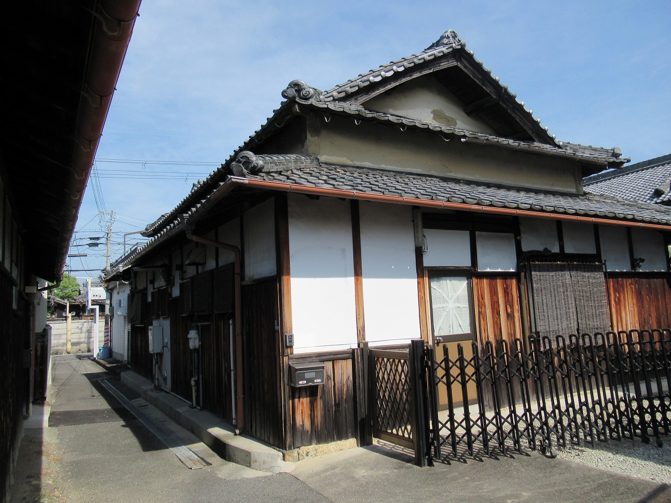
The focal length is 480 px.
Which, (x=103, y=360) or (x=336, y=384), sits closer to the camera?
(x=336, y=384)

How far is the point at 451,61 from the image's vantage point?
400 inches

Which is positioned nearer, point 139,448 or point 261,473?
point 261,473

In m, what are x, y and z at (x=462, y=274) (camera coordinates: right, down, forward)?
(2.18, 0.39, 8.30)

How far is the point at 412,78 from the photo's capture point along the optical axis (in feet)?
32.6

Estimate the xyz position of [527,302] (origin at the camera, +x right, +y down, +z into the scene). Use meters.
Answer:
(3.53, 0.93, 8.85)

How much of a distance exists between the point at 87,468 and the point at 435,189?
6.87 meters

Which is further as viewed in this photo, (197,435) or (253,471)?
(197,435)

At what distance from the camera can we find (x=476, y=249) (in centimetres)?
850

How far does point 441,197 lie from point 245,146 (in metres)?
4.37

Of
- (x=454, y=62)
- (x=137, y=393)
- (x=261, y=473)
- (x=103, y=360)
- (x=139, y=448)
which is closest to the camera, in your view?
(x=261, y=473)

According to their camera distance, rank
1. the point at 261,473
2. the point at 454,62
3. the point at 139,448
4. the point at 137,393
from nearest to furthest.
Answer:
the point at 261,473, the point at 139,448, the point at 454,62, the point at 137,393

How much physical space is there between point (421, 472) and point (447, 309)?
3057 mm

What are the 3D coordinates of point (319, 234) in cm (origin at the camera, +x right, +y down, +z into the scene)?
(-23, -24, 698)

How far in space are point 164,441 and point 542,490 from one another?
6.46 meters

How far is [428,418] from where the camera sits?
19.4 feet

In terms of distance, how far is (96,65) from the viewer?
283cm

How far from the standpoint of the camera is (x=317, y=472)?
591cm

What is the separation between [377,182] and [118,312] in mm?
22695

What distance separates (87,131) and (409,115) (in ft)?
25.3

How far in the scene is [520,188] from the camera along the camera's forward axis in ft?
34.8

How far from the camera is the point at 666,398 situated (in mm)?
8711

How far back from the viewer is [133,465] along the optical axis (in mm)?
7293
